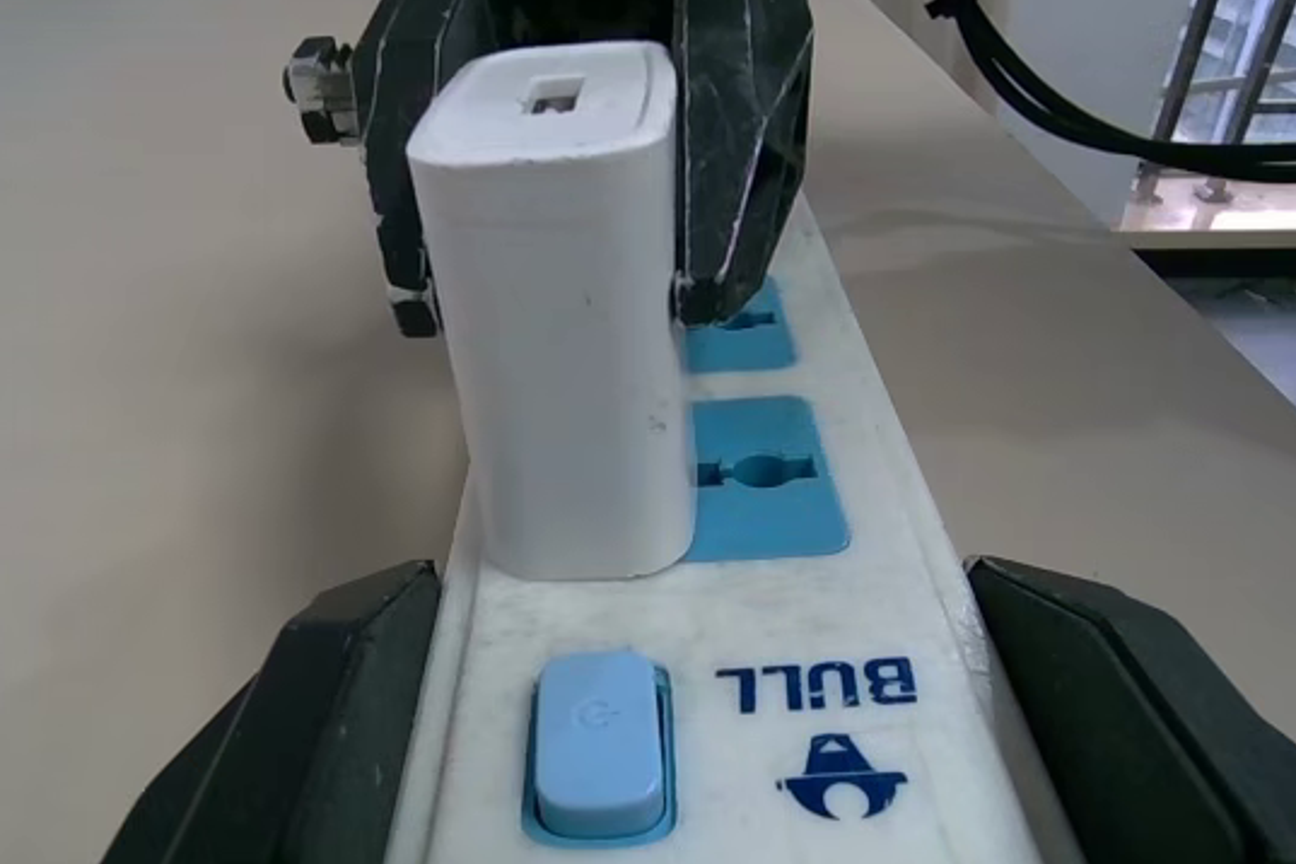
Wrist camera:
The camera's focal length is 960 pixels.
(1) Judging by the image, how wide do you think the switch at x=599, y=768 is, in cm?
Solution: 1.1 cm
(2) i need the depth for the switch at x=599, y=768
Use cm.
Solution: 7.7 cm
